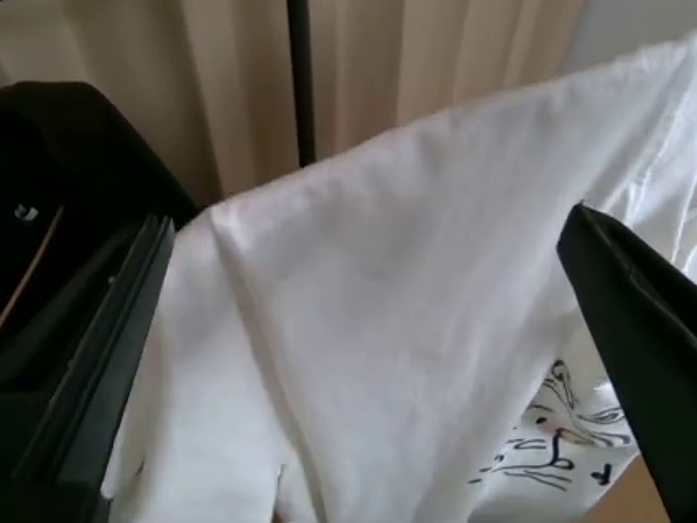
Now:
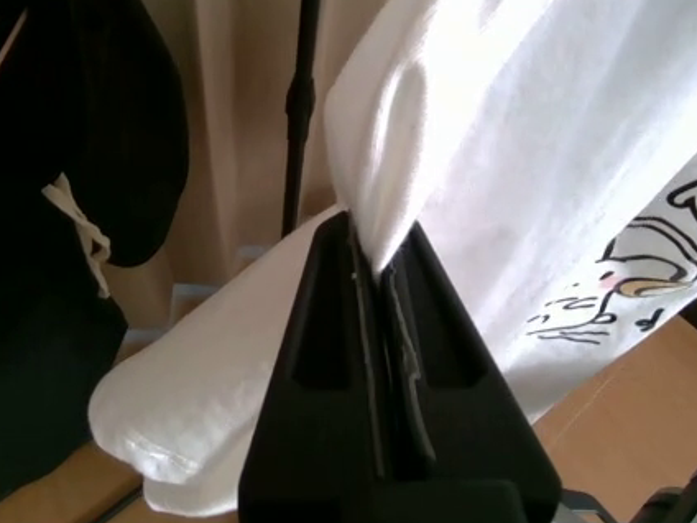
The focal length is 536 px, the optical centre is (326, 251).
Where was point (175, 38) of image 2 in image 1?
[200, 183]
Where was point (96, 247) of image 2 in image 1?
hidden
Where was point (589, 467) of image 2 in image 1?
out of view
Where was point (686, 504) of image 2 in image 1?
out of view
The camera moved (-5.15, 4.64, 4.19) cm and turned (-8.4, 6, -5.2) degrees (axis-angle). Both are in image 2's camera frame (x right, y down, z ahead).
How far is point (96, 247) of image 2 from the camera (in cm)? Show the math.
In image 1: hidden, so can't triangulate
Depth by eye ≈ 47.0 cm
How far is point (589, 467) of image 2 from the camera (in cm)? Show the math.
In image 1: out of view, so can't triangulate
Depth by eye ≈ 122.5 cm
